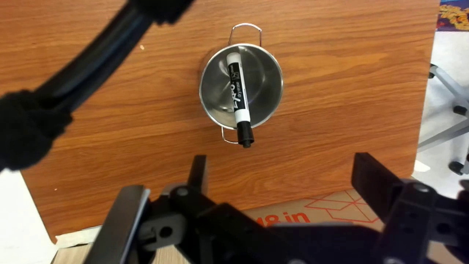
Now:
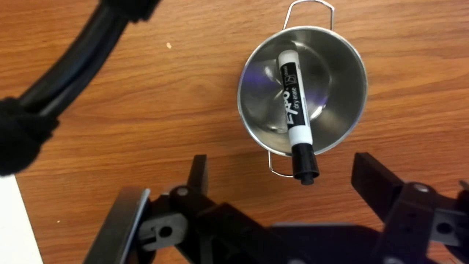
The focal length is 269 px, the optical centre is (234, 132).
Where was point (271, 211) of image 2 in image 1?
[225, 168]
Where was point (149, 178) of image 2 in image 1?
[131, 150]
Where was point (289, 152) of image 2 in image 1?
[235, 127]
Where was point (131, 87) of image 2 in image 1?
[112, 80]
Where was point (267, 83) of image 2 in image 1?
[219, 76]
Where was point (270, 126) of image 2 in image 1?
[222, 107]
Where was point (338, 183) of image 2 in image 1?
[271, 145]
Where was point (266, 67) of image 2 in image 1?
[218, 64]
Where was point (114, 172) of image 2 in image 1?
[101, 147]
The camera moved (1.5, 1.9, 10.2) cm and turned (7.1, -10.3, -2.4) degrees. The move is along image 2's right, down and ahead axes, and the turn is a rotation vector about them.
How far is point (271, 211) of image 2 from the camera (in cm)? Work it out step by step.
Match in image 1: (225, 168)
Lens distortion: small
With the camera's turn undone = (225, 168) rotated by (-7.1, 10.3, 2.4) degrees = (272, 204)
Parallax in y = 204 - 211 = -7 px, too small to triangulate
Depth by eye ~ 31.1 cm
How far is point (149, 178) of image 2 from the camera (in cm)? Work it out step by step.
Match in image 1: (131, 150)
Lens distortion: small
With the camera's turn undone = (131, 150) rotated by (-7.1, 10.3, 2.4) degrees = (181, 179)
Parallax in x = 181 - 149 = 32 px
Pixels from centre = 181 - 234 = -53 px
Depth = (focal length * move right - pixels from centre * move ahead) / parallax = (269 * 1.5 - (-53) * 10.2) / 32 = (403.5 - (-540.6)) / 32 = 944.1 / 32 = 29.5 cm
